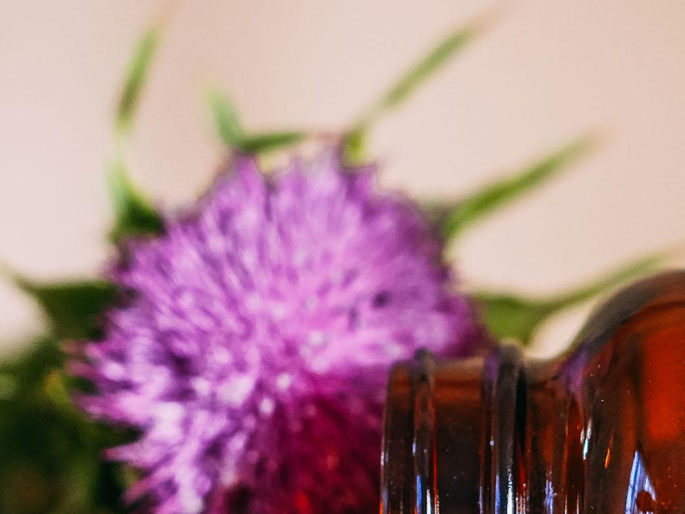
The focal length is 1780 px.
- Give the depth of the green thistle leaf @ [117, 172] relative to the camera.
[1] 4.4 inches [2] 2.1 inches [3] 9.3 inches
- 3
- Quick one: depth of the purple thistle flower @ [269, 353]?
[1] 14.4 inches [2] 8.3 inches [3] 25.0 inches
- 2
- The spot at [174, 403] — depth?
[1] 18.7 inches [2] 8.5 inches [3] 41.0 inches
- 2
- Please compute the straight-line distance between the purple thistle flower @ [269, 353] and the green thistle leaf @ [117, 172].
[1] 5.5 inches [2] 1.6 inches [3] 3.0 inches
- 2
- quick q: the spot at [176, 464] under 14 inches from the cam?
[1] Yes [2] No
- 1
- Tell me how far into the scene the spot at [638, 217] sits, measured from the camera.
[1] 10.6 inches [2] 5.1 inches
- 1
